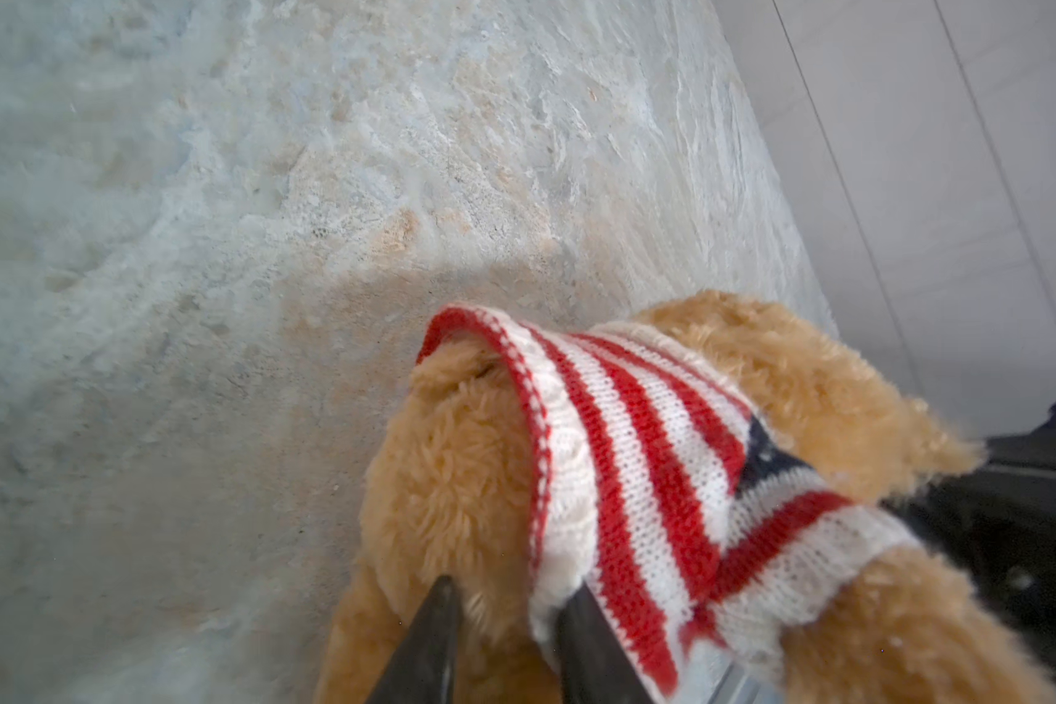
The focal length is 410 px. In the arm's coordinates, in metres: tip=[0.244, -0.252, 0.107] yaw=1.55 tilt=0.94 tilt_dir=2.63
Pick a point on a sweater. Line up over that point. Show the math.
Sweater: pixel (627, 477)
Going straight down, the gripper lands at: (502, 597)
Gap right in the image ~ 0.013 m
Gap up in the image ~ 0.023 m
Image right, in the arm's axes = (cos(yaw), sin(yaw)) = (cos(1.55), sin(1.55)) = (0.021, 1.000)
Image up, in the arm's axes = (-sin(yaw), cos(yaw)) = (-1.000, 0.021)
Move = gap right * image right + gap up * image up = 0.013 * (0.021, 1.000) + 0.023 * (-1.000, 0.021) = (-0.023, 0.013) m
Goal = tip + move = (0.244, -0.252) + (-0.023, 0.013) = (0.221, -0.239) m
Length of the move = sqrt((-0.023)**2 + 0.013**2) = 0.026 m
Lined up before moving (within 0.02 m)? 0.026 >= 0.02, so no
